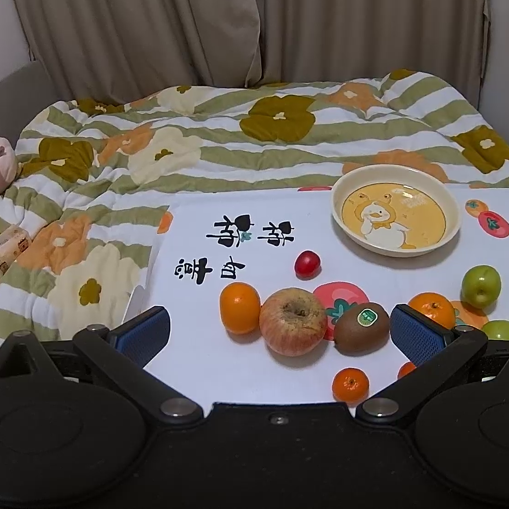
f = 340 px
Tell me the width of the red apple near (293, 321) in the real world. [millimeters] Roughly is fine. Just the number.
70
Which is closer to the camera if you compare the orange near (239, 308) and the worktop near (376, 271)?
orange
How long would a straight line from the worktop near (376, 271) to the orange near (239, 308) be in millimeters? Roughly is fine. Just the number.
188
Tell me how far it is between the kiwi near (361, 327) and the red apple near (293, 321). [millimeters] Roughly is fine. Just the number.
74
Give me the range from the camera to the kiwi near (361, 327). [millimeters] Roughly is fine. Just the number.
339
